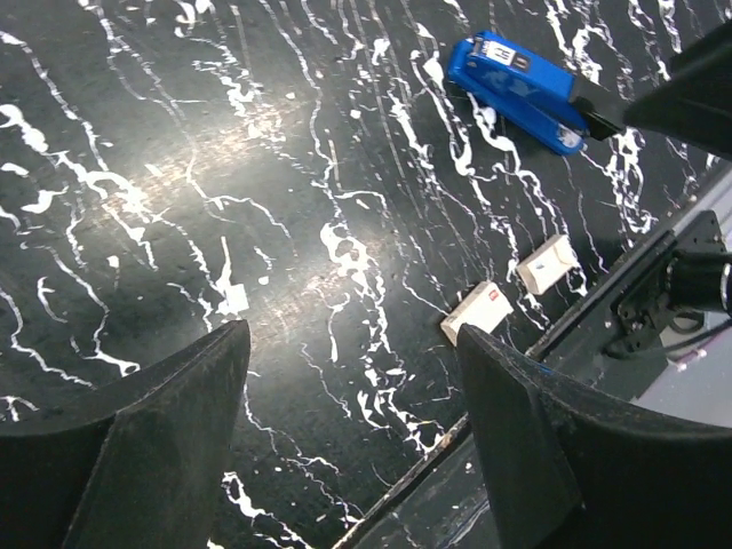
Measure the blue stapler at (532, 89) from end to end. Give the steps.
True size: about 14.5 cm
Endpoints: (461, 41), (605, 138)
Apparent size = sqrt((605 - 461)^2 + (138 - 41)^2) = 174 px
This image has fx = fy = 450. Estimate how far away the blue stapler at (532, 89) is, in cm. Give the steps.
Depth = focal length * true size / apparent size = 450 * 14.5 / 174 = 37.5 cm
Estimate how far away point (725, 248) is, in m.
0.53
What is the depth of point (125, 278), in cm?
26.6
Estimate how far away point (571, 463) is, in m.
0.07
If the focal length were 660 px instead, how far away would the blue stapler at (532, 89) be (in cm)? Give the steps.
Depth = focal length * true size / apparent size = 660 * 14.5 / 174 = 55.0 cm
